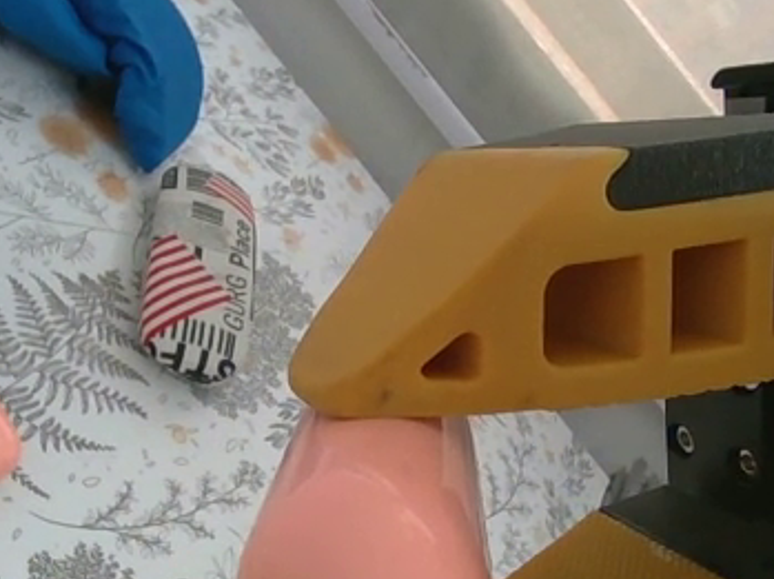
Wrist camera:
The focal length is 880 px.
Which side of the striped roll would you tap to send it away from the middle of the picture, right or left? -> Right
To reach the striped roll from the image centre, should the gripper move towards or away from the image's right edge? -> Away from
